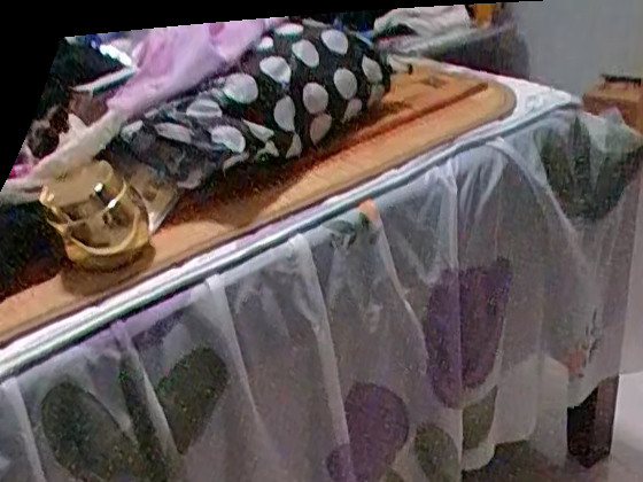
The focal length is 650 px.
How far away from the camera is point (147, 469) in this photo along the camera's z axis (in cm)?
48.6

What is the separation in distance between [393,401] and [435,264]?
14.0 cm

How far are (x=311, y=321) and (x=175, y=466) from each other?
0.151 meters

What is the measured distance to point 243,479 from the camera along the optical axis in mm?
533

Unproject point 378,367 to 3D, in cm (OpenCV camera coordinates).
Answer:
(5.3, 11.9, 61.1)

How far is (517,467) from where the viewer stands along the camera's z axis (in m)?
0.725

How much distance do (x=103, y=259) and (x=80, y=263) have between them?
0.058 feet

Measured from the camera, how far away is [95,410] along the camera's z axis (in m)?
0.461

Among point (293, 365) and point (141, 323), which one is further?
point (293, 365)

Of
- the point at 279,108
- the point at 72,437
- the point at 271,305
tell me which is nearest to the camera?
the point at 72,437

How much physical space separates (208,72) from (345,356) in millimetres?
284

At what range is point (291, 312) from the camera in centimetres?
52.0

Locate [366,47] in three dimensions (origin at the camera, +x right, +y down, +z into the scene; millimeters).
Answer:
(45, -193, 654)

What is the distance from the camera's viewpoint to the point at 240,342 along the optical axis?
50.7 centimetres

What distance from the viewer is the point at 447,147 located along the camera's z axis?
0.604 metres

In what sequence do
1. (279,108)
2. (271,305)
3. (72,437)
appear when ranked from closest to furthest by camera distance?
(72,437) → (271,305) → (279,108)

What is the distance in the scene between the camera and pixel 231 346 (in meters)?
0.505

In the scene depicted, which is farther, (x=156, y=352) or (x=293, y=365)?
(x=293, y=365)

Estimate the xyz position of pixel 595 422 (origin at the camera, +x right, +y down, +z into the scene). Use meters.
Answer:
(0.321, 0.213, 0.766)

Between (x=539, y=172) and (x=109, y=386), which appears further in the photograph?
(x=539, y=172)

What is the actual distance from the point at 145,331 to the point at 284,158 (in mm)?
205

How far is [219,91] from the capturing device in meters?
0.576

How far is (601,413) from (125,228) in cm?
58.2
